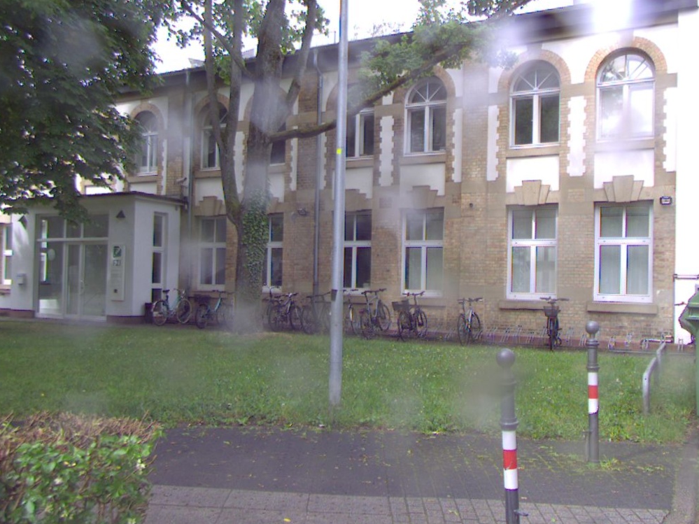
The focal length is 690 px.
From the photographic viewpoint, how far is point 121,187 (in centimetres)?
2028

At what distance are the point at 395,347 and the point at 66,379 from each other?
5.64 m

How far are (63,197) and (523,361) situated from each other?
10369 millimetres

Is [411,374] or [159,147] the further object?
[159,147]

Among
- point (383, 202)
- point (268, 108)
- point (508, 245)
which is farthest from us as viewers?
point (383, 202)

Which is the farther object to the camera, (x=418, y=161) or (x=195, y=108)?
(x=195, y=108)

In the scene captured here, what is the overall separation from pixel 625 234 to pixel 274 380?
1135 cm

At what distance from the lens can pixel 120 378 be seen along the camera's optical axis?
758cm

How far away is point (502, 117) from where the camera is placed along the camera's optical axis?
17.5 meters

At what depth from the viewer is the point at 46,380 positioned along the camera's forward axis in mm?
7398

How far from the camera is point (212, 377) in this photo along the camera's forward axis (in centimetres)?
788

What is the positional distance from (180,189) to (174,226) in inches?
44.7

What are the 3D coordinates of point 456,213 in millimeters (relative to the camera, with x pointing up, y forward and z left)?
(1205, 17764, -2760)

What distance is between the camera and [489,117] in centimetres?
1753

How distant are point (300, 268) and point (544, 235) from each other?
6.86 meters

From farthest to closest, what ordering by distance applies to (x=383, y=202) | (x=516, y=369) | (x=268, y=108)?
(x=383, y=202), (x=268, y=108), (x=516, y=369)

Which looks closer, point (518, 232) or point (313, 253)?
point (518, 232)

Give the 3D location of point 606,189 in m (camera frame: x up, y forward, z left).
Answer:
(1.62, 16.16, -6.02)

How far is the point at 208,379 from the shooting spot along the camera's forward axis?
302 inches

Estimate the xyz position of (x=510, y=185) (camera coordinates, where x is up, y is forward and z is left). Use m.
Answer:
(1.86, 17.32, -4.03)

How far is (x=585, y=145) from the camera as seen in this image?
648 inches

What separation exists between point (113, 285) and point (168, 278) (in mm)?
1852

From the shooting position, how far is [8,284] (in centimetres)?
2287
